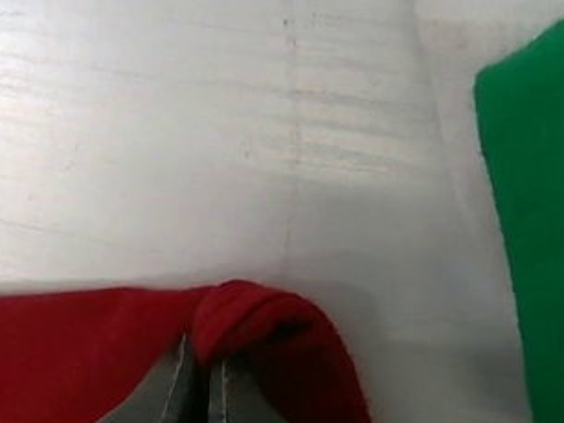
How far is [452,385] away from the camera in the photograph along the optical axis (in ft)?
0.458

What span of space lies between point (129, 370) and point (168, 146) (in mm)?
49

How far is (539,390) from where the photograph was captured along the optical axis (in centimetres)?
9.1

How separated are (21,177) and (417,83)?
0.277 ft

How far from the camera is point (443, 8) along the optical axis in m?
0.120

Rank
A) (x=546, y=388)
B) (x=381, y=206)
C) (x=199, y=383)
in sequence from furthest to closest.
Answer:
(x=381, y=206)
(x=199, y=383)
(x=546, y=388)

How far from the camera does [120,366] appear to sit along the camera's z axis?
0.500 ft

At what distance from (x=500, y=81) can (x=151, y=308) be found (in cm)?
8.3

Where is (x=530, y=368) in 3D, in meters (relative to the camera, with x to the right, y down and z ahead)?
(0.032, 0.020, 0.092)

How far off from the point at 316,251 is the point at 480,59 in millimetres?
47

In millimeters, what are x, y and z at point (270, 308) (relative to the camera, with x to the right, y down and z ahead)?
(-2, 18, 135)

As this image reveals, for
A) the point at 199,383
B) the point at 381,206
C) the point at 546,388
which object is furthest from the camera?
the point at 381,206

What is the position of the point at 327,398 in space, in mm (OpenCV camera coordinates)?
(9, 37, 139)

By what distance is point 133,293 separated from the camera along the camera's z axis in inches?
5.92

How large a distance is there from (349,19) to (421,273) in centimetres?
4.9

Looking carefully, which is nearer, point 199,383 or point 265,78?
point 199,383

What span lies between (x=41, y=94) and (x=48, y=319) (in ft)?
0.159

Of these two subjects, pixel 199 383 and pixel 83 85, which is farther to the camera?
pixel 83 85

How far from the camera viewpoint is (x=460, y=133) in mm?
126

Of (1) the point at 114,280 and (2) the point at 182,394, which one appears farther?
(1) the point at 114,280

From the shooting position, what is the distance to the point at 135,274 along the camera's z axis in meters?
0.150

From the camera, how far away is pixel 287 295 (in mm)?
139

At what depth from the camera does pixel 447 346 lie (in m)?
0.139
